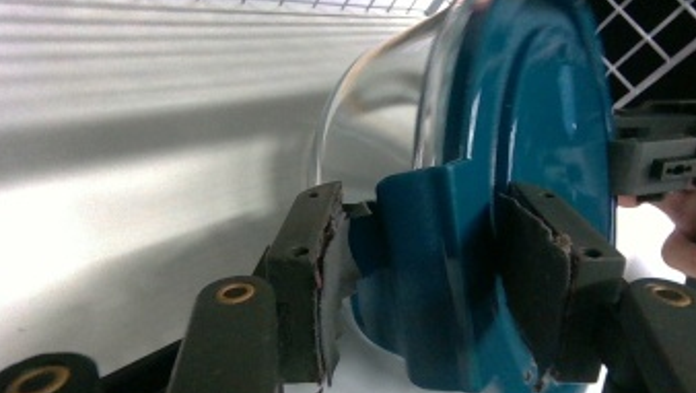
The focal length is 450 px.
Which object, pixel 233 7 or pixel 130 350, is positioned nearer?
pixel 130 350

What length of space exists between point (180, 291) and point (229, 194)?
4.1 cm

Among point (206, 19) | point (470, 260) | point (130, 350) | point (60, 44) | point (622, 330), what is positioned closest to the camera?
point (622, 330)

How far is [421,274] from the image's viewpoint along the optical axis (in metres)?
0.095

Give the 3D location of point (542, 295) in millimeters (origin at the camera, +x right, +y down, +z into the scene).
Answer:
(35, 18, 78)

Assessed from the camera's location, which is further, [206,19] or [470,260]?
[206,19]

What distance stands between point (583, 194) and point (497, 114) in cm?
9.7

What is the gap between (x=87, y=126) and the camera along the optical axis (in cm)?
15.0

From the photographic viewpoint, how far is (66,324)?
115 mm

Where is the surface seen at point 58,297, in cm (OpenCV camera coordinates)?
(-7.3, 2.6, 11.8)

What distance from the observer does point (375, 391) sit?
0.530 feet

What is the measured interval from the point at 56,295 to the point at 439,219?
0.099m

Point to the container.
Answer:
(522, 145)

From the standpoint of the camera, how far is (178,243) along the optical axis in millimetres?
143

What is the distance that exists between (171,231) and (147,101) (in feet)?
0.178

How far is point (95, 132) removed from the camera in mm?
150

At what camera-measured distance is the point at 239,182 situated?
0.169 metres

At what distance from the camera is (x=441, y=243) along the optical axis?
0.299ft
